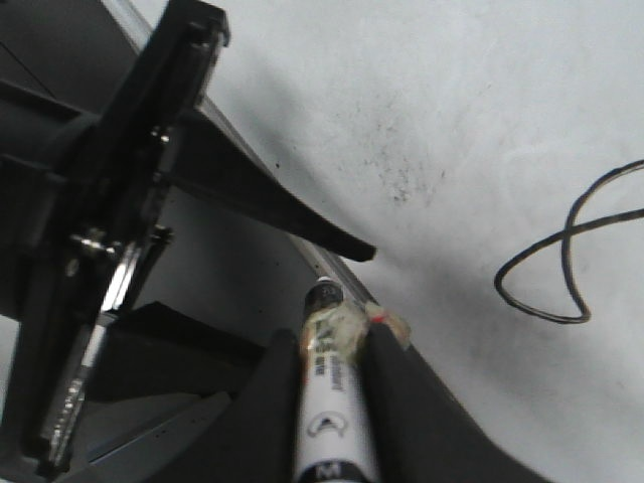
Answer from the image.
Say which is nearer to the lens: point (204, 121) or point (309, 135).
=> Point (204, 121)
Say which is nearer to the lens: point (542, 109) or point (255, 189).
=> Point (255, 189)
Say which is nearer to the lens: point (7, 273) or point (566, 17).
=> Point (7, 273)
